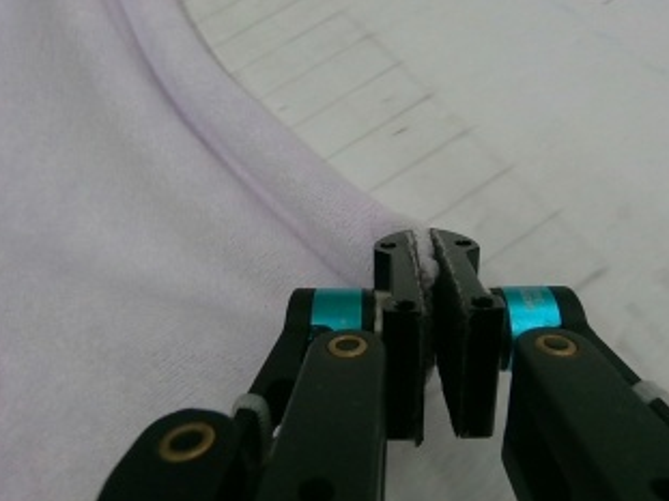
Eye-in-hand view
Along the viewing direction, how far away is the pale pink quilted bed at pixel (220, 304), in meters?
No pale pink quilted bed visible.
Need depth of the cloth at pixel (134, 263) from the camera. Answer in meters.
0.149 meters.
